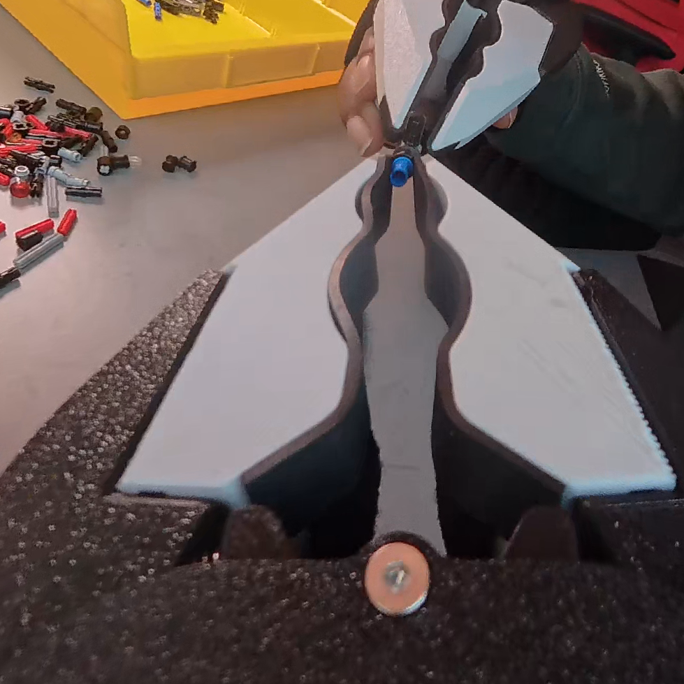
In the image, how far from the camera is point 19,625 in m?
0.063

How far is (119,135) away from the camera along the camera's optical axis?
328mm

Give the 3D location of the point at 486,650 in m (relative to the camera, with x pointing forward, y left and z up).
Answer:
(0.053, -0.013, -0.025)

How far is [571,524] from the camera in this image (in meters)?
0.063

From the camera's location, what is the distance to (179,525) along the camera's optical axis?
68 mm

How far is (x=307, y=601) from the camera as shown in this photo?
57 mm

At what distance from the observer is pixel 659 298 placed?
1.148 feet

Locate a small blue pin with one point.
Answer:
(399, 173)

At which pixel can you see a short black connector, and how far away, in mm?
[416, 126], 159 mm

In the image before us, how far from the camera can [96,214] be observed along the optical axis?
289 millimetres

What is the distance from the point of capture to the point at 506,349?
0.081 metres
